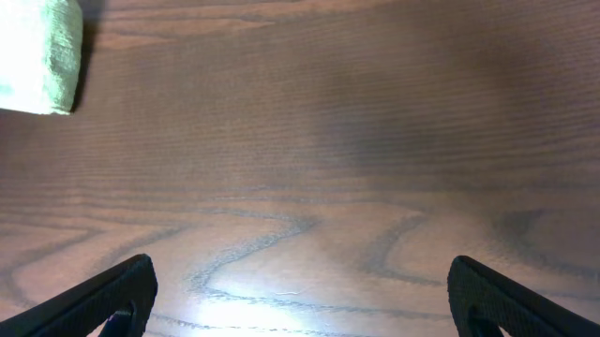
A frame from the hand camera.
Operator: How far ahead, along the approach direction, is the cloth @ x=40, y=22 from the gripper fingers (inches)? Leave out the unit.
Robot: 8.8
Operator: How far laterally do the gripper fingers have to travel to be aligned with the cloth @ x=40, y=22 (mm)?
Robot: 230 to the left
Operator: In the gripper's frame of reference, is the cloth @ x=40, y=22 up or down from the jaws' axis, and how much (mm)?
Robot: 77 up
